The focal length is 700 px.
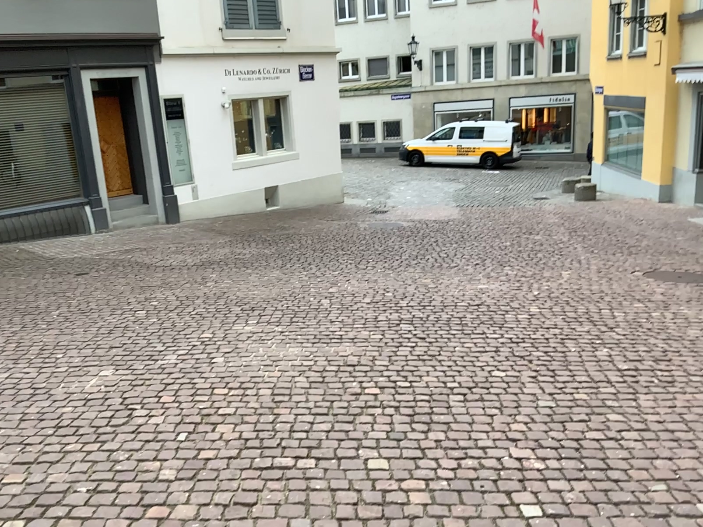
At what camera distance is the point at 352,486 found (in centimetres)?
302

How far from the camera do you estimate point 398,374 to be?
4.55 m

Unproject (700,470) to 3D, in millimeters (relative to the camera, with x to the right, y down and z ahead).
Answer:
(1569, 931, 3164)

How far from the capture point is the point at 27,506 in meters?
2.85

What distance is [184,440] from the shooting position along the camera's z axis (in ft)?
11.5

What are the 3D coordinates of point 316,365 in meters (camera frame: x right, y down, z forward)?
(-0.24, 0.71, 4.81)

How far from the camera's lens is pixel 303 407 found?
3978 millimetres

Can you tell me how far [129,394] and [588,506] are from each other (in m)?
2.72

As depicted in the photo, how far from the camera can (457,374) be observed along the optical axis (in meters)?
4.53

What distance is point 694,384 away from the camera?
4.28m

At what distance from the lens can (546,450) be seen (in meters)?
3.39

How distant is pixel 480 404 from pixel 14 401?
281cm

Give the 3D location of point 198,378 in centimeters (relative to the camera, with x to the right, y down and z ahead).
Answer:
(-101, 76, 455)

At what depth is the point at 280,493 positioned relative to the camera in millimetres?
2961

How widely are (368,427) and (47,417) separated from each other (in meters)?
1.83
